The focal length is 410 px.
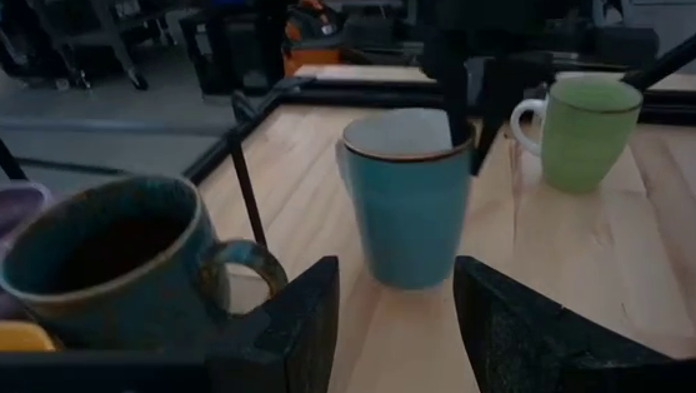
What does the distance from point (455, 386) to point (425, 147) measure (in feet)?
0.58

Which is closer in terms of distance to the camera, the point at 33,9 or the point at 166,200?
the point at 166,200

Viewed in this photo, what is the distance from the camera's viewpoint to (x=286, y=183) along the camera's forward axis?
521 mm

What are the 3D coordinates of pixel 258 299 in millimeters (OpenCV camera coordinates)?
(-69, 79, 311)

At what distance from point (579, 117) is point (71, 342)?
0.43 m

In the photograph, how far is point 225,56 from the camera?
10.062 ft

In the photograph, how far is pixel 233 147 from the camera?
248 millimetres

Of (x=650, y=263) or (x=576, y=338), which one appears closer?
(x=576, y=338)

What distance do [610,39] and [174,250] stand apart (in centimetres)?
25.7

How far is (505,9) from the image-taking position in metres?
0.22

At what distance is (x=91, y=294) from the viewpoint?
0.583 feet

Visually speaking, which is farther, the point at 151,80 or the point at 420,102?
the point at 151,80

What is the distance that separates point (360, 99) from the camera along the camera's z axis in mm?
676

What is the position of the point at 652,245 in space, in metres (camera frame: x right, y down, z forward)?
(0.292, 0.047, 0.370)

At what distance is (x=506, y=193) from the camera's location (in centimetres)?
45.8

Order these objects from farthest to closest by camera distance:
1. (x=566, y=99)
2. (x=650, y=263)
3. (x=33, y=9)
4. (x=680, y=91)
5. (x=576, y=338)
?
(x=33, y=9) → (x=680, y=91) → (x=566, y=99) → (x=650, y=263) → (x=576, y=338)

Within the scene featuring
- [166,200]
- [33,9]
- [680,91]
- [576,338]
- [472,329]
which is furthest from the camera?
[33,9]

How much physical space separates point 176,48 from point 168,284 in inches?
185.44

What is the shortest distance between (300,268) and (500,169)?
0.28 meters

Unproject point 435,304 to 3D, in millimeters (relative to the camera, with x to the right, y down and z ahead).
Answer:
(76, 94, 345)

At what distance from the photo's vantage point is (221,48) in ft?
9.93

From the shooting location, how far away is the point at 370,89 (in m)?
0.70

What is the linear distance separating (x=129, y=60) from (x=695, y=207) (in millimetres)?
3980
